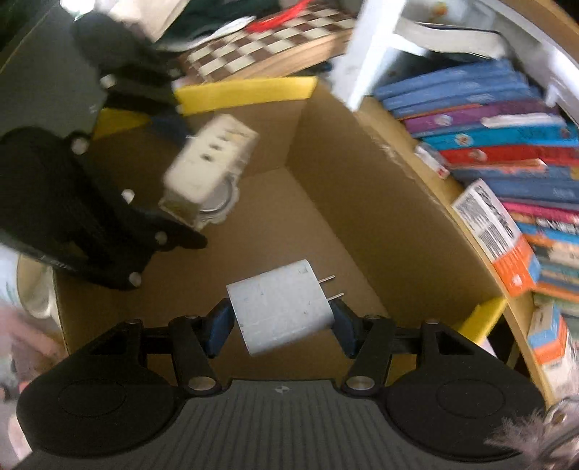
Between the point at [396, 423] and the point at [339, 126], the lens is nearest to the point at [396, 423].
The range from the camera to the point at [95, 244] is 9.3 cm.
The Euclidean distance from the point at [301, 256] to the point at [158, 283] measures 13.0 cm.
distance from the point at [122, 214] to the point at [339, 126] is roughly 18.4 cm
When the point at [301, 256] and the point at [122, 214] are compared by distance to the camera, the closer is the point at [122, 214].
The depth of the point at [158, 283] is 21.2 cm.
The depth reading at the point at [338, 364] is 20.3 cm.
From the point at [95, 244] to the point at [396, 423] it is 11.7 cm.
